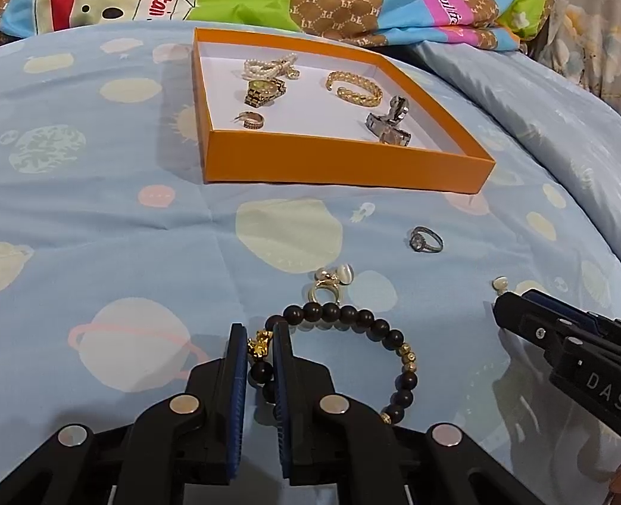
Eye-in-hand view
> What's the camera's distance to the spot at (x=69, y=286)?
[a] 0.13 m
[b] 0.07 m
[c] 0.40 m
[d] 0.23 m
[a] 0.13 m
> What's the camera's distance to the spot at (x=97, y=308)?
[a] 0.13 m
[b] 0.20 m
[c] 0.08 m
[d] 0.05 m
[a] 0.13 m
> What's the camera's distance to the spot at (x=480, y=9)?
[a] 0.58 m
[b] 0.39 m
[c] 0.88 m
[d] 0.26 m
[a] 0.58 m
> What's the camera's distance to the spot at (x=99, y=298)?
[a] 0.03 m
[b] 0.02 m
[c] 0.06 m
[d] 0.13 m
[d] 0.13 m
